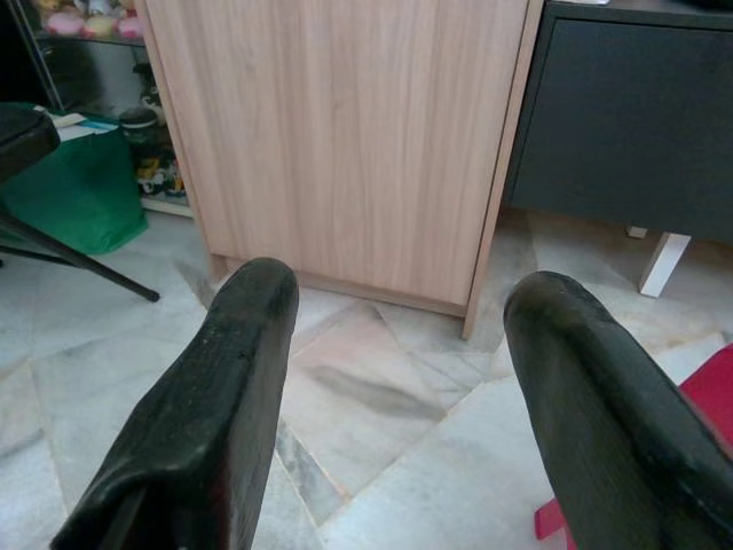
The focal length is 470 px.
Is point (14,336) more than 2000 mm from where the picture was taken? No.
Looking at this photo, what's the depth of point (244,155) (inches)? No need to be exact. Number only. 31
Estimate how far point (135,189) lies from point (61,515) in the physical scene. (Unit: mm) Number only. 782
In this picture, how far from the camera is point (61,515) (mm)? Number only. 652
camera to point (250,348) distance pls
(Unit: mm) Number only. 68
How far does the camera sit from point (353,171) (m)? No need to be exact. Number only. 0.76
